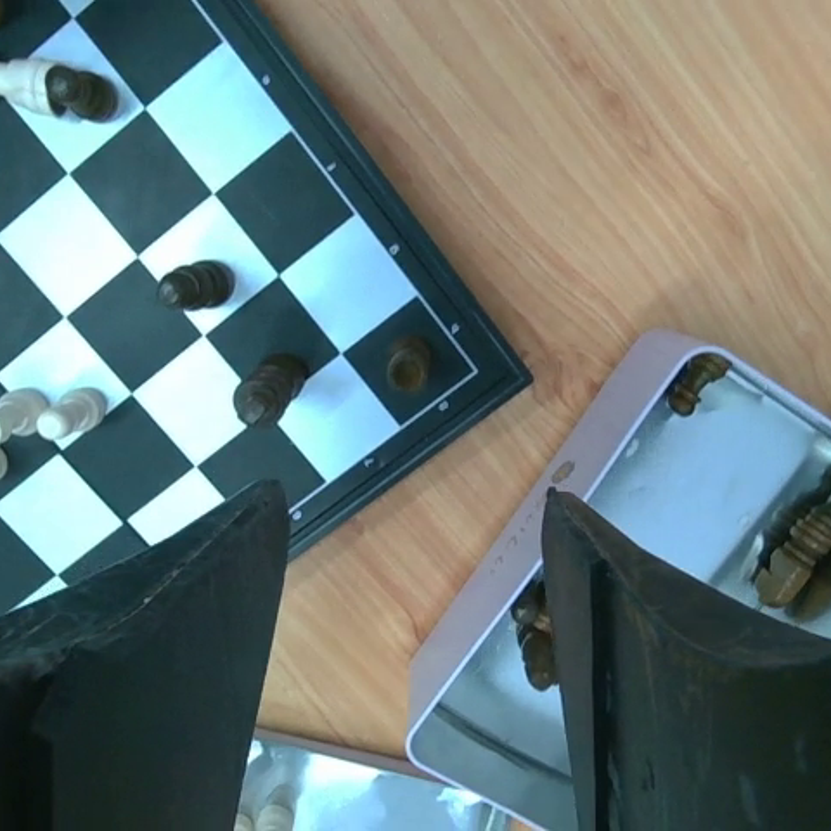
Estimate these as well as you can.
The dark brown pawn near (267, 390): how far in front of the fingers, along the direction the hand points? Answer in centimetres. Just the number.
6.8

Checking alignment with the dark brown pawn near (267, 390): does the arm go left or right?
left

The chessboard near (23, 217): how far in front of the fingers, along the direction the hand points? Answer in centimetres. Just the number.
13.5

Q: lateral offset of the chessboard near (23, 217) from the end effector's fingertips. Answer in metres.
left by 0.141

